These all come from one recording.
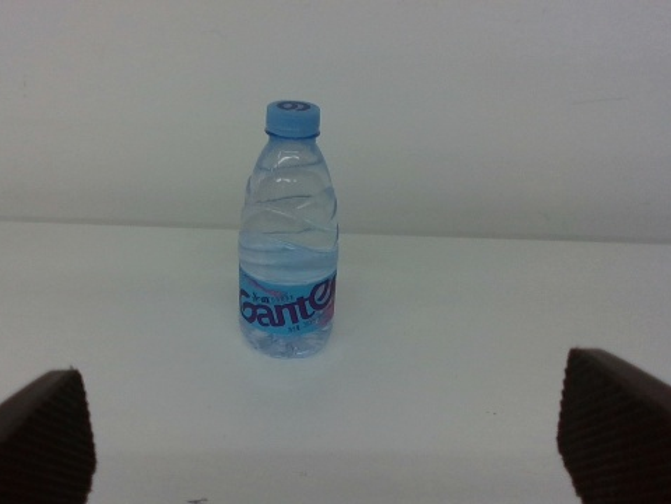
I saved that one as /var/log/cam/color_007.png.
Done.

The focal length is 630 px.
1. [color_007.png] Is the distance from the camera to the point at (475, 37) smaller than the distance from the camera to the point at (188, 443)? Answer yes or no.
No
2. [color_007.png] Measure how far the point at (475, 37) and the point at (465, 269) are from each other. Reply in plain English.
Estimated: 0.212 m.
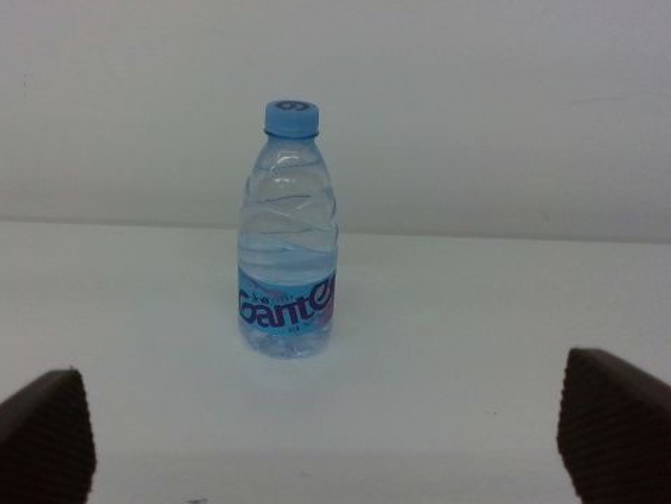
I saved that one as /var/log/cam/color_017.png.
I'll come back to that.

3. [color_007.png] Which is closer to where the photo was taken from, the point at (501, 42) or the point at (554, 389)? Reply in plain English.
The point at (554, 389) is closer.
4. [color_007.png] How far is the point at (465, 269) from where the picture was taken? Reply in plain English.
Maybe 0.579 m.
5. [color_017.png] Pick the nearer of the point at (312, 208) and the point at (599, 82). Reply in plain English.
That's the point at (312, 208).
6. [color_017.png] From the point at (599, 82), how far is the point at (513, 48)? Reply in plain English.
Best guess: 0.092 m.
